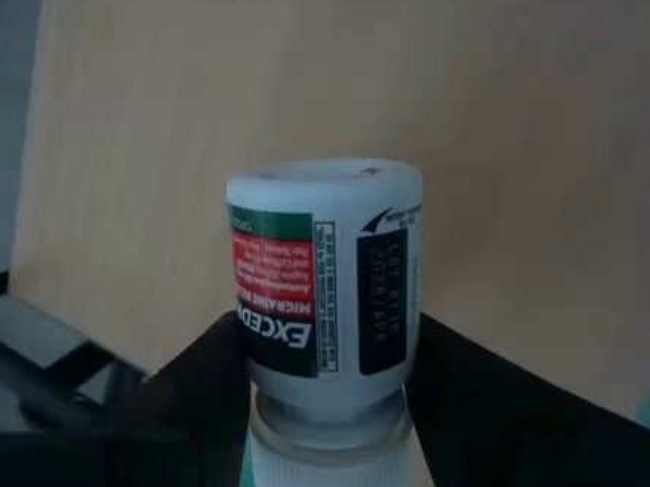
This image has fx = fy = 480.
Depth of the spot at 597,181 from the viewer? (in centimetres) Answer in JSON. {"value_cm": 10.9}
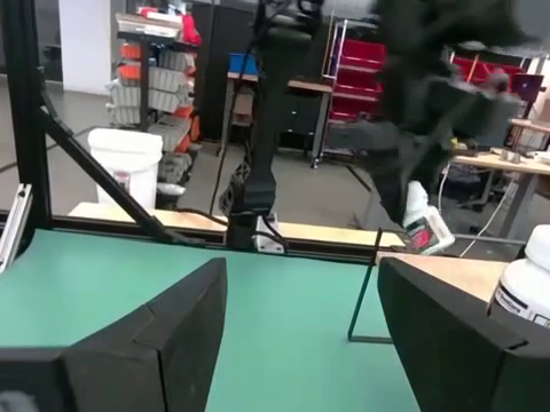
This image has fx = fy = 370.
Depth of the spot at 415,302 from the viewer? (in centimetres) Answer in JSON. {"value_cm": 8.5}
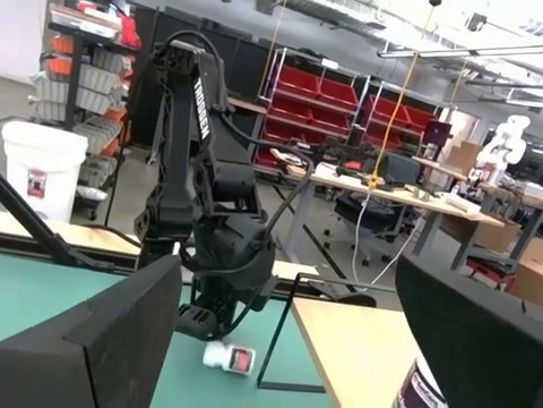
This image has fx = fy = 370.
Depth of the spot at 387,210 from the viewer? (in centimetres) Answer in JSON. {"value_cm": 335.2}
